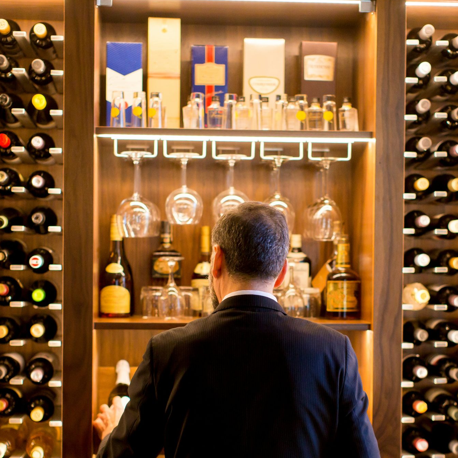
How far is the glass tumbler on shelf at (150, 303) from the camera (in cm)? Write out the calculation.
Edges: (151, 285), (151, 317)
Real size: about 15.0 cm
Apparent size = 317 - 285 = 32 px
Focal length: about 510 px
Depth = focal length * real size / apparent size = 510 * 15.0 / 32 = 239.1 cm
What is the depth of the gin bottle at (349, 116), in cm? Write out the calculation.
Edges: (347, 97), (349, 130)
Real size: about 15.0 cm
Apparent size = sqrt((349 - 347)^2 + (130 - 97)^2) = 33 px
Depth = focal length * real size / apparent size = 510 * 15.0 / 33 = 231.8 cm
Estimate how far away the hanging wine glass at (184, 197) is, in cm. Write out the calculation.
Edges: (185, 157), (184, 224)
Real size: about 30.8 cm
Apparent size = sqrt((185 - 184)^2 + (224 - 157)^2) = 67 px
Depth = focal length * real size / apparent size = 510 * 30.8 / 67 = 234.4 cm
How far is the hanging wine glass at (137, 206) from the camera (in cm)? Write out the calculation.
Edges: (138, 150), (138, 237)
Real size: about 39.0 cm
Apparent size = 237 - 150 = 87 px
Depth = focal length * real size / apparent size = 510 * 39.0 / 87 = 228.6 cm
